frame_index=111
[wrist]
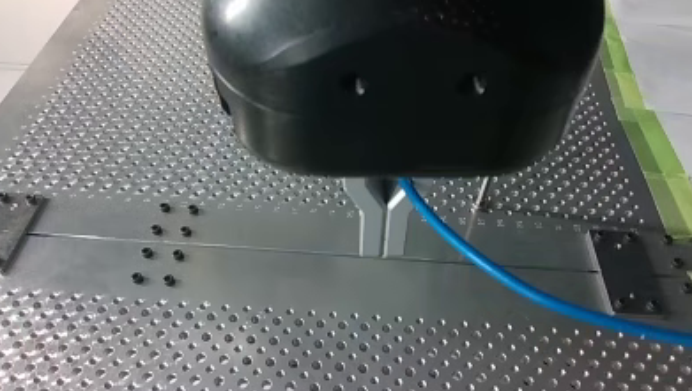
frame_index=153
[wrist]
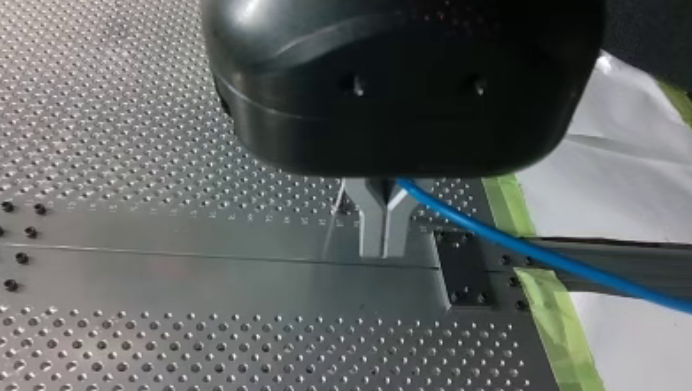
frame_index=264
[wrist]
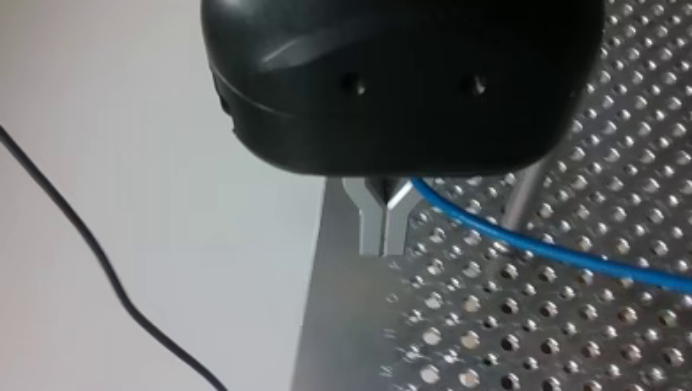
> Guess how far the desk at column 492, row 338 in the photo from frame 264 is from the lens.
Roughly 0.28 m
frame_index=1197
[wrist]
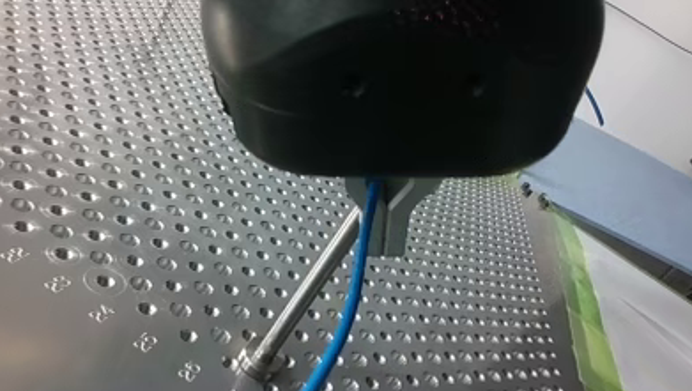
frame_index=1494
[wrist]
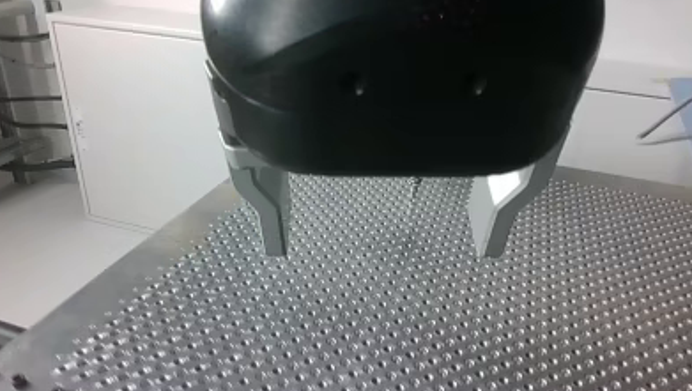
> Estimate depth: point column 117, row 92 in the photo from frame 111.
Roughly 0.71 m
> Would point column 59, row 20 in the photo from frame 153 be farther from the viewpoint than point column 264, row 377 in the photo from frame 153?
Yes
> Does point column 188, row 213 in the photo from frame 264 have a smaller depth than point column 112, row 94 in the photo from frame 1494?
Yes
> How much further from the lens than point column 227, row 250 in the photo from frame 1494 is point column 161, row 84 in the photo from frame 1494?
Roughly 1.02 m
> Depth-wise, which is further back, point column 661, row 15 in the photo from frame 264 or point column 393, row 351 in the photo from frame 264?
Point column 661, row 15 in the photo from frame 264
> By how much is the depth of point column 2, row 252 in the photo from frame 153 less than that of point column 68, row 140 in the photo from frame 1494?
1.60 m
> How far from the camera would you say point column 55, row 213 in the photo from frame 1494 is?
Roughly 2.05 m
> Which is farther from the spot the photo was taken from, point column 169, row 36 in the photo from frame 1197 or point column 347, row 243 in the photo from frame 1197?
Point column 169, row 36 in the photo from frame 1197
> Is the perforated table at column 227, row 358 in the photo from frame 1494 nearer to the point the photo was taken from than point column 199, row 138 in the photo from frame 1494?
Yes
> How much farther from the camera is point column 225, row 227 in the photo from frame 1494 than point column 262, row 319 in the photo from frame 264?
0.33 m
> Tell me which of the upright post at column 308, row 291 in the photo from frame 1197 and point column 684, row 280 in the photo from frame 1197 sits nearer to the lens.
The upright post at column 308, row 291 in the photo from frame 1197
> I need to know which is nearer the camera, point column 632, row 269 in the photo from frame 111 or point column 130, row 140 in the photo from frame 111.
Point column 632, row 269 in the photo from frame 111
